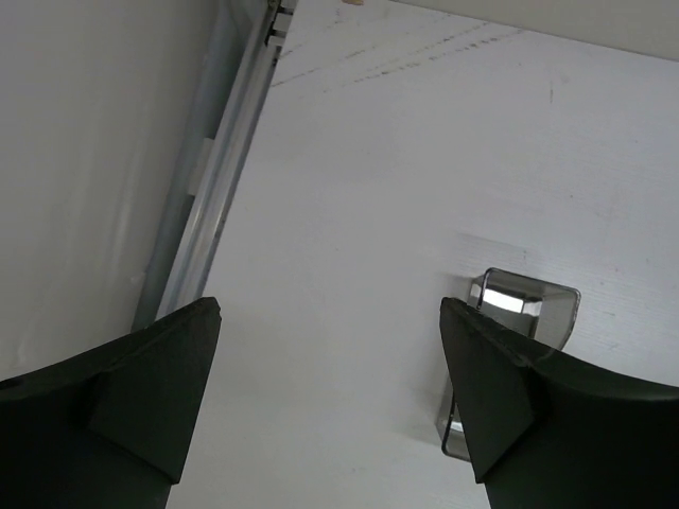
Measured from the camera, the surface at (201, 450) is 406 mm away.
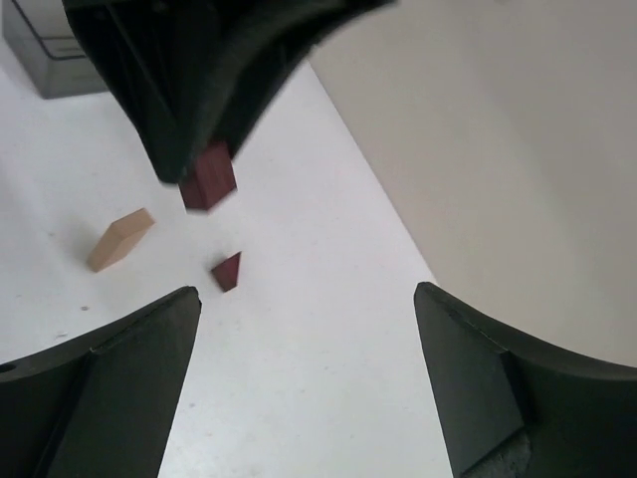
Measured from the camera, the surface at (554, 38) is 442 mm away.
